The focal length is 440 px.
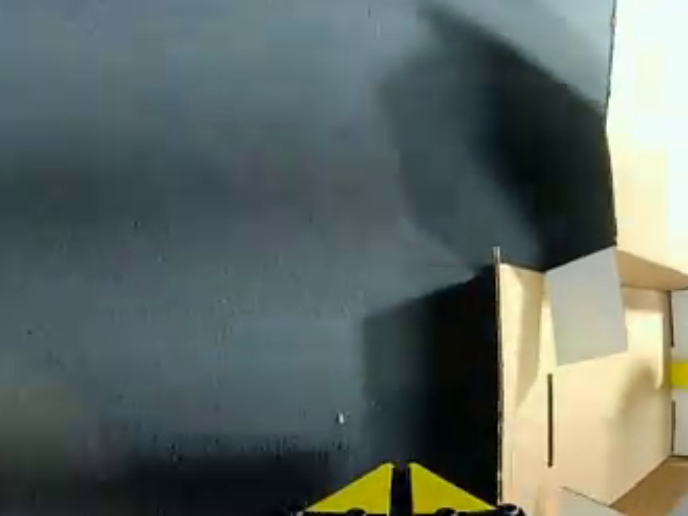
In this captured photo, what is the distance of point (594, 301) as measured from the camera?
6.10 inches

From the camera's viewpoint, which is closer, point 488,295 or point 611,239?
point 488,295

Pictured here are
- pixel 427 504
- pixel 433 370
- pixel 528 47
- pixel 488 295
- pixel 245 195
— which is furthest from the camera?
pixel 528 47

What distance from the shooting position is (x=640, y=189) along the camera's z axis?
14.9 cm

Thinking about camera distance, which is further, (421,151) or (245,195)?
(421,151)

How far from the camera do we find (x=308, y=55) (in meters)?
0.14

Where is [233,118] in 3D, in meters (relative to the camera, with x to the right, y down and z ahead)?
(-0.032, -0.040, 0.120)

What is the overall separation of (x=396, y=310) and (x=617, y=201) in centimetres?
9.4

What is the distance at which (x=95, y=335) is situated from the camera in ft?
0.30

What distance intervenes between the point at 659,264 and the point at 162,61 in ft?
0.73

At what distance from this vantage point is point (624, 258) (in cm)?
16.1

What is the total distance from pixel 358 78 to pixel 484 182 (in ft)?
0.22

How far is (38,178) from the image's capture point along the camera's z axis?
0.09 meters

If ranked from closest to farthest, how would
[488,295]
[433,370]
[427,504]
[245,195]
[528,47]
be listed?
[427,504], [245,195], [433,370], [488,295], [528,47]

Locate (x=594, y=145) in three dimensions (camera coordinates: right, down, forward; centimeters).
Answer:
(15.4, -7.6, 24.0)

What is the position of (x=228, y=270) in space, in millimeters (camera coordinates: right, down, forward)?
(-30, 3, 113)

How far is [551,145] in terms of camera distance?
20.8 cm

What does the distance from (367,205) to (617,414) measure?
0.19 metres

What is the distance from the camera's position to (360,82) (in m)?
0.15

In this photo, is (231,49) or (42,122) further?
(231,49)

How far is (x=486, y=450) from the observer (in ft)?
0.49

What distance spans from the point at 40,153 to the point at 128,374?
0.06m

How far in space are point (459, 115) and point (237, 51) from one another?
93mm
